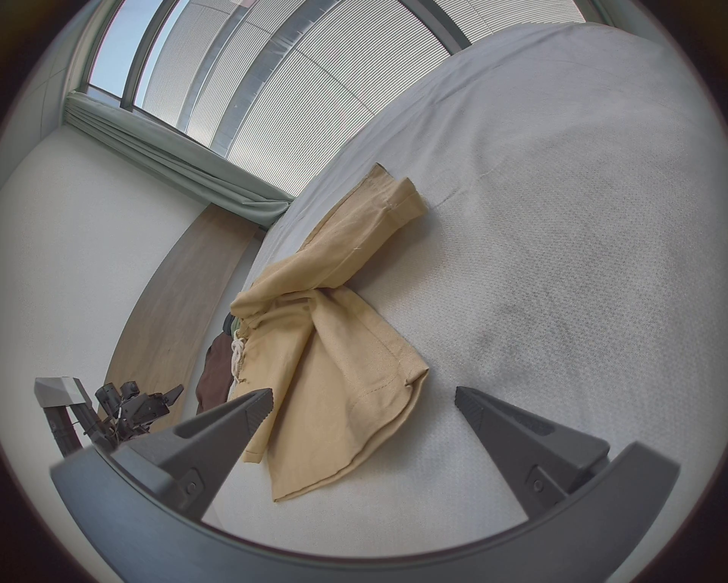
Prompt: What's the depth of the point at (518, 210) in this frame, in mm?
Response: 90 mm

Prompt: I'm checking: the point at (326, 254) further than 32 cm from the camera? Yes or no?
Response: no

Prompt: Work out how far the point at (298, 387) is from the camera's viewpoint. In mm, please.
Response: 176 mm

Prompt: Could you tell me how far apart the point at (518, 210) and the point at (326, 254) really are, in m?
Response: 0.130 m

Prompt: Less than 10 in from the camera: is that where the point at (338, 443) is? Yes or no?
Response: yes

